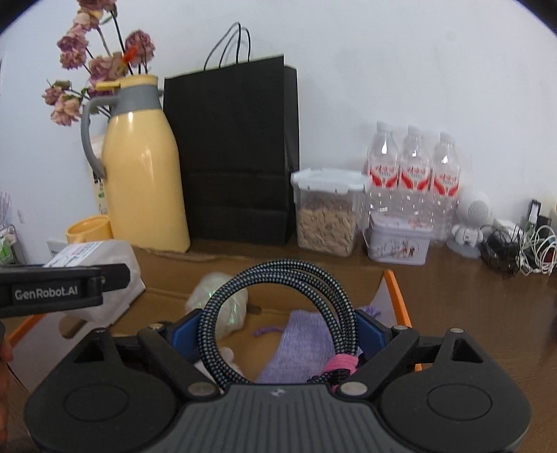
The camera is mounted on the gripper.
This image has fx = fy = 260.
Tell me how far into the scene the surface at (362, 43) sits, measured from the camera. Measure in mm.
355
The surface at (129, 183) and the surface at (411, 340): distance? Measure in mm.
386
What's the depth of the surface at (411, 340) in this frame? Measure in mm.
78
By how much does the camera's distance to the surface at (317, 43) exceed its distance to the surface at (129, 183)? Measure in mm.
50
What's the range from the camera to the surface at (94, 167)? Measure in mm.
292
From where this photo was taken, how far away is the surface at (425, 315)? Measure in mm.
278
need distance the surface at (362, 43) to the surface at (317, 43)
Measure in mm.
87
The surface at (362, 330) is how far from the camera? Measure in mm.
116
